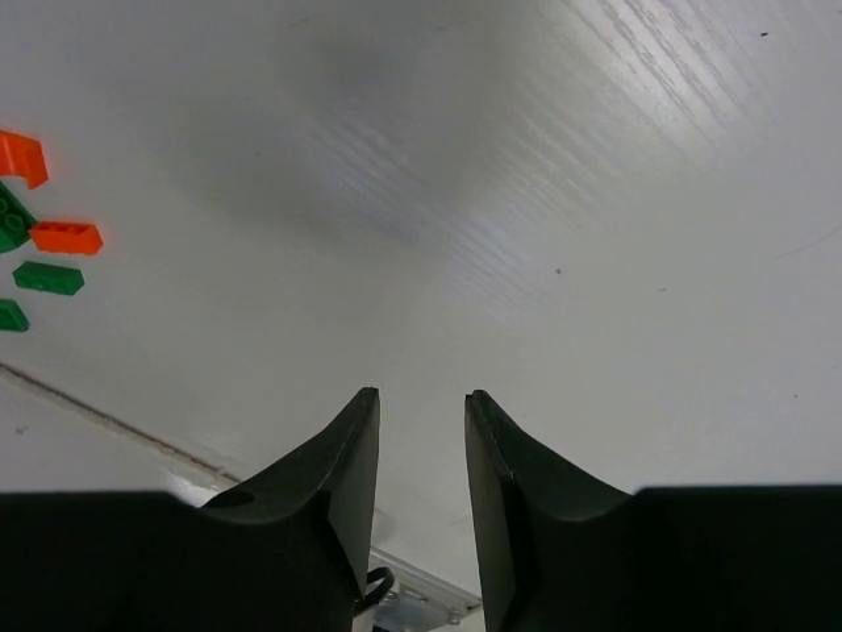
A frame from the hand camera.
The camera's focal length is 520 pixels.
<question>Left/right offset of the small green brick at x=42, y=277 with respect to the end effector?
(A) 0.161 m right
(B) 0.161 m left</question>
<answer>B</answer>
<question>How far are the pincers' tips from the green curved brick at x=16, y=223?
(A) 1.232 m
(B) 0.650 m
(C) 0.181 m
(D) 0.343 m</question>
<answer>C</answer>
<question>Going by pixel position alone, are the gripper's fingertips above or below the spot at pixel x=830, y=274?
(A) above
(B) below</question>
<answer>B</answer>
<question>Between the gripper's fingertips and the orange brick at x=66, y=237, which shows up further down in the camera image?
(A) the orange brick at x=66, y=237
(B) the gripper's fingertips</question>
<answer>B</answer>
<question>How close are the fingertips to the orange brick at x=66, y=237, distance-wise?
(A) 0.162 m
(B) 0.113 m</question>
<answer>A</answer>
